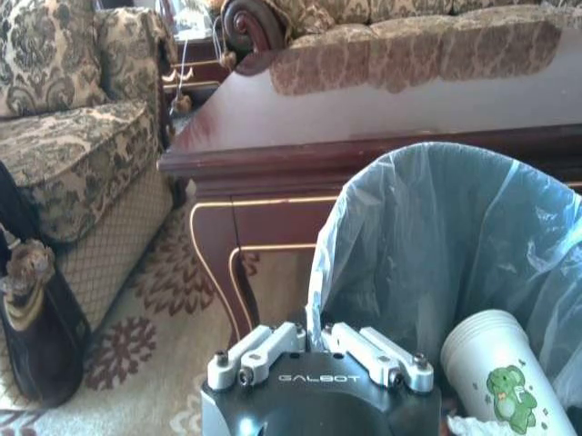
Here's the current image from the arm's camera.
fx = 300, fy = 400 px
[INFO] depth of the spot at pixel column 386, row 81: 79.5 centimetres
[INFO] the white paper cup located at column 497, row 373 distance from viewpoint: 22.1 centimetres
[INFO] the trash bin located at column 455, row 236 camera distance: 24.1 centimetres
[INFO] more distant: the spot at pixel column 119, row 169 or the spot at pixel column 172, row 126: The spot at pixel column 172, row 126
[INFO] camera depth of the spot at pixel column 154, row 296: 109.0 centimetres
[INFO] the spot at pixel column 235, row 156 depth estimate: 57.1 centimetres
